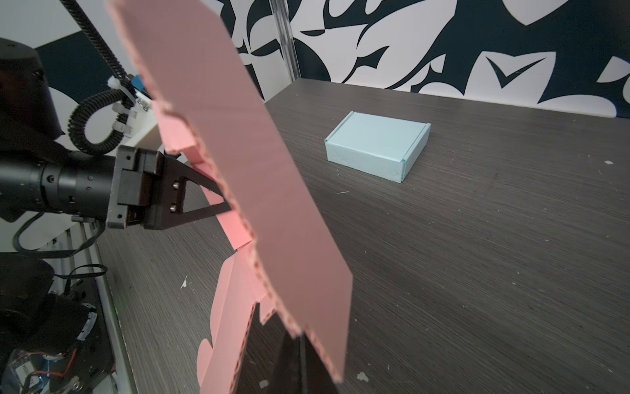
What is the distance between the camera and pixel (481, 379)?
Depth: 200 mm.

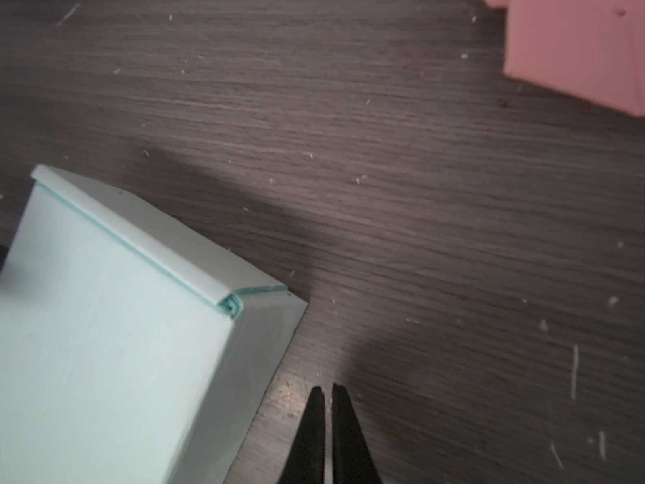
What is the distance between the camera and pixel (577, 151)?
Depth: 92 mm.

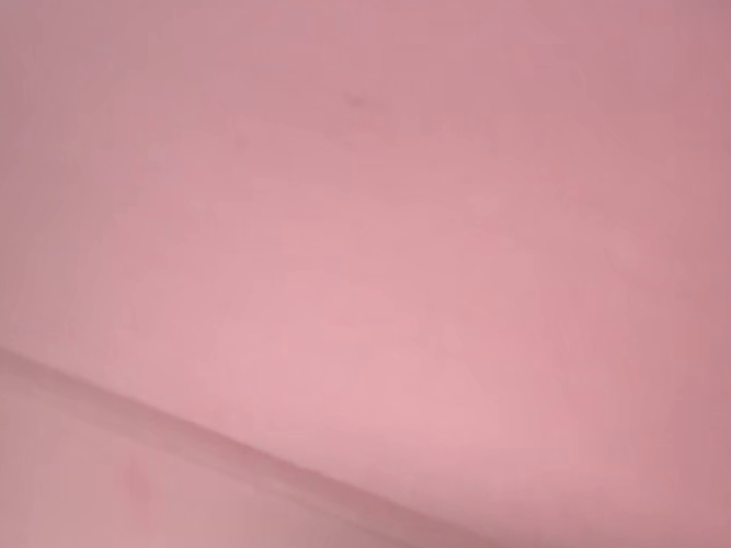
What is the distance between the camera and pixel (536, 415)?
Depth: 70 mm.

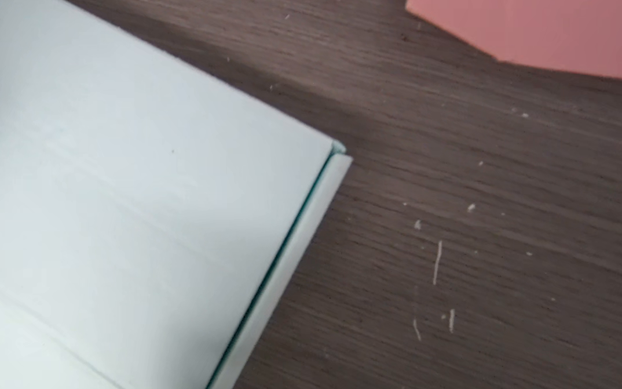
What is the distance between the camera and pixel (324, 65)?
Depth: 185 mm.

